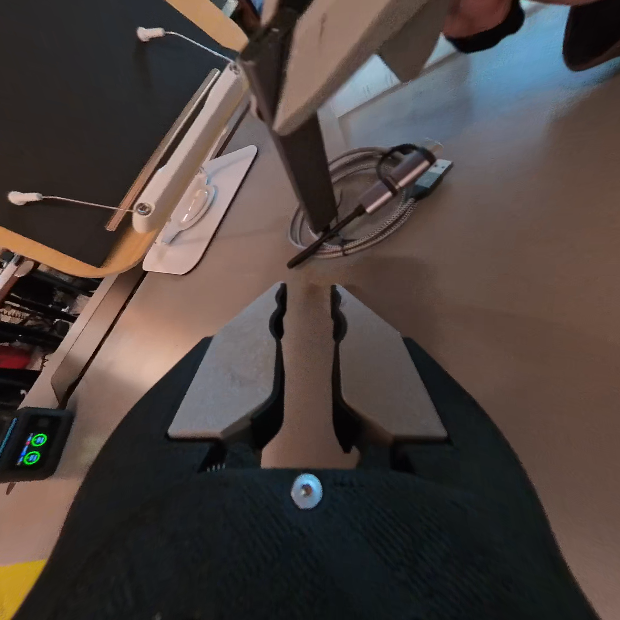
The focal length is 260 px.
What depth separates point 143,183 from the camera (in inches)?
9.80

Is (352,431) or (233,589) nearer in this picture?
(233,589)

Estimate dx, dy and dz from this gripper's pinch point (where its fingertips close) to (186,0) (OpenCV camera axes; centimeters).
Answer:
(-13.5, -32.5, 13.3)

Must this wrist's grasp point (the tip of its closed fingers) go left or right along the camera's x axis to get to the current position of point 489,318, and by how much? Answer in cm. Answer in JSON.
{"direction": "right", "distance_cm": 9.7}

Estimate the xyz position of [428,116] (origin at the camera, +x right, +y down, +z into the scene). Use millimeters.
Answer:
(104, -171, 229)

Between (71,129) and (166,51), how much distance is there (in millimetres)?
131

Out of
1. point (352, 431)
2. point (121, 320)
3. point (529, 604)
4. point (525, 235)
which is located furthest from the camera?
point (121, 320)

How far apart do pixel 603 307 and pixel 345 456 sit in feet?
0.475

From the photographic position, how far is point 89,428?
307 mm

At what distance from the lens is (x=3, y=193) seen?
209 millimetres

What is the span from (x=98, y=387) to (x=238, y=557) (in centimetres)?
40.2

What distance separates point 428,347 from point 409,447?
3.96 inches

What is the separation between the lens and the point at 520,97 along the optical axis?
18.8 centimetres

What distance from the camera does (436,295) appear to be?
16.0 centimetres

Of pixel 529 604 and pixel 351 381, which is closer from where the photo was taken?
pixel 529 604

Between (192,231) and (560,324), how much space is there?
0.402 m

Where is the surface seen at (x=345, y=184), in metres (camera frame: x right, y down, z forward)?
(0.034, -0.120, 0.249)

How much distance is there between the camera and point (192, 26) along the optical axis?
285 mm

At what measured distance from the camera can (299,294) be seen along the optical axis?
0.221 m

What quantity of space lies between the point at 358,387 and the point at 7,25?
40.4 cm

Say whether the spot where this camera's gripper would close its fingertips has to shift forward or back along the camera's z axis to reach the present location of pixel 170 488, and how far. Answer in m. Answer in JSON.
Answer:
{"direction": "back", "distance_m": 0.102}

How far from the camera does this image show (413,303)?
0.543 ft

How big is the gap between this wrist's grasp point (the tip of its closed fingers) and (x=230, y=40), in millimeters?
345

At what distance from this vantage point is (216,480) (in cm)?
5.1

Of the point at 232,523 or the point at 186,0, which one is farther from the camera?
the point at 186,0

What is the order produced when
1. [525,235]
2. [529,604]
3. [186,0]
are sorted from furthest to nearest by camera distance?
[186,0], [525,235], [529,604]

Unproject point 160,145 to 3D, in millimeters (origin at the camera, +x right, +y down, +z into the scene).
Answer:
(-149, -163, 259)
